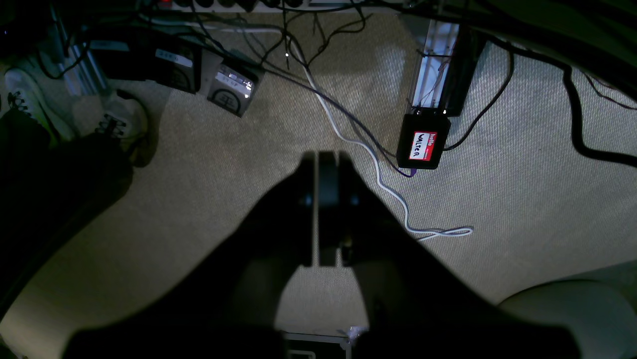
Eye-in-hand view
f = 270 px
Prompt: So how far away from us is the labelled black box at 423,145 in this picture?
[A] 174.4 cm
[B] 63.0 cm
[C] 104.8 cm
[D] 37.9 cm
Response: [B] 63.0 cm

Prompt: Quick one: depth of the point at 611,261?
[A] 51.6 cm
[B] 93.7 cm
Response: [B] 93.7 cm

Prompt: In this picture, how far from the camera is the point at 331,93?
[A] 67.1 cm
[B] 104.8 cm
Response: [A] 67.1 cm

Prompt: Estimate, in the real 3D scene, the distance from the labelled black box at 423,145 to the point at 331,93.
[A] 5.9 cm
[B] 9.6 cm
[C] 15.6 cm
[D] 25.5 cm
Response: [D] 25.5 cm

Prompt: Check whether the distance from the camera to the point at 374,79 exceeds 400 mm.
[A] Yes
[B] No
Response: [A] Yes

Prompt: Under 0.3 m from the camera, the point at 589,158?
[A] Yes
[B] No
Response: [B] No

